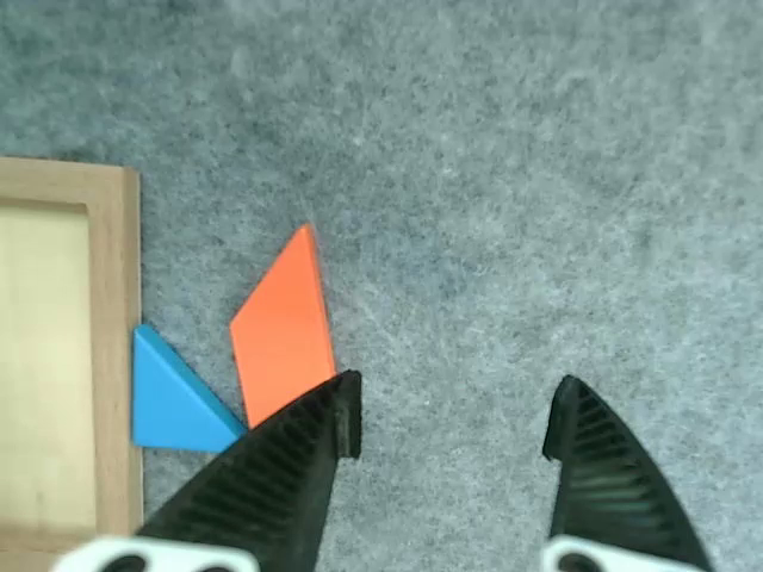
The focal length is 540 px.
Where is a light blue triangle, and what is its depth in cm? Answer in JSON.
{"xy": [172, 399], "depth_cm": 15.0}
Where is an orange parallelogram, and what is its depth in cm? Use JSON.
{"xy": [283, 334], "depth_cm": 14.7}
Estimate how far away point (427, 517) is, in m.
0.165
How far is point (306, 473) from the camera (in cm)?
9.3
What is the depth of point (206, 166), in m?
0.147
